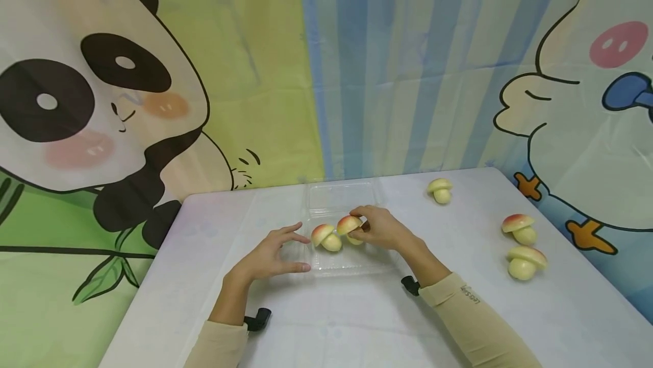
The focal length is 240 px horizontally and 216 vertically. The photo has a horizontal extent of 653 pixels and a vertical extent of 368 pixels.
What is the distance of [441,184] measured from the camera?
642 mm

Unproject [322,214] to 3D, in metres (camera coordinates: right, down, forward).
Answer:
(-0.019, 0.090, 0.654)

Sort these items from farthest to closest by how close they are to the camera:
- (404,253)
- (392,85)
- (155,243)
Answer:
(155,243) → (392,85) → (404,253)

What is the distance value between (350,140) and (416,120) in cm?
18.1

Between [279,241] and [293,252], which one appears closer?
[279,241]

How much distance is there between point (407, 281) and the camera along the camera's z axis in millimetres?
480

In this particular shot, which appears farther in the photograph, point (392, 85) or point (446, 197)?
point (446, 197)

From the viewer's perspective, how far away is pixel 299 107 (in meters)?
0.571

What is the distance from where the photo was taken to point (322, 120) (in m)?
0.601

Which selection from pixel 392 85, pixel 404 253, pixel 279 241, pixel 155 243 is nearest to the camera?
pixel 404 253

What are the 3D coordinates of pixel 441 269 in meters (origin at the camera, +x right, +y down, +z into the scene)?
(0.191, 0.159, 0.404)

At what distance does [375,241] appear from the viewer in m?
0.477

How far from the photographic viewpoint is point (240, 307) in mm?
412

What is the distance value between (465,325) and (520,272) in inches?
9.80

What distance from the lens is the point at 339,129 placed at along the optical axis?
62.3 cm

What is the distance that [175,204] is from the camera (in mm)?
703

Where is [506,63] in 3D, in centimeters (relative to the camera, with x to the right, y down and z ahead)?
(42.3, -31.9, 57.0)

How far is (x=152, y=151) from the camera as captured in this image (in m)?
0.595

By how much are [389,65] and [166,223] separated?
710 millimetres

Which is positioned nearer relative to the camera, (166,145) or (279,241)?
(279,241)

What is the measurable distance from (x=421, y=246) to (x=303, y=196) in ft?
1.257

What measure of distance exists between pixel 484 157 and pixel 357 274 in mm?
576

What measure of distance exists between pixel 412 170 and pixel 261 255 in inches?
21.08
